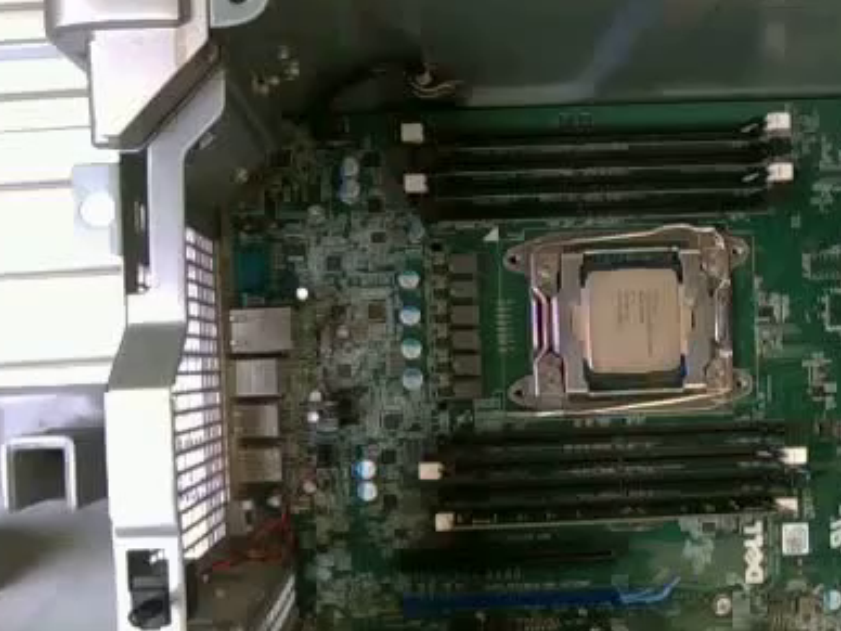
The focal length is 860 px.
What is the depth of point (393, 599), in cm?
36.0
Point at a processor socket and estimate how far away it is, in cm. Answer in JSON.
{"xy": [629, 308], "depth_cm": 34.9}
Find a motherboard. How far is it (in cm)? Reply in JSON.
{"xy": [610, 376], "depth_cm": 35.2}
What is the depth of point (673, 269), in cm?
35.0
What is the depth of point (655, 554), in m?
0.359
